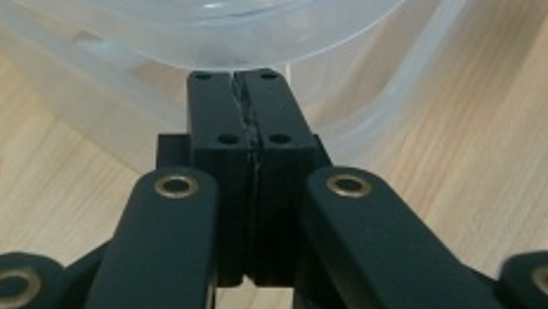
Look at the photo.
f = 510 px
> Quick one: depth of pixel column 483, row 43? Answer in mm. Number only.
256
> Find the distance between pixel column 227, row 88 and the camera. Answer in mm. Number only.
112
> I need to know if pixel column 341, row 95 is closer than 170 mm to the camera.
No.
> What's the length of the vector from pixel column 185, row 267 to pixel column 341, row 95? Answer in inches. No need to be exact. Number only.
8
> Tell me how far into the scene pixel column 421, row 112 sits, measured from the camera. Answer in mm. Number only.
240
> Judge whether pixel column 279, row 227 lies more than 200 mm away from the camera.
No.
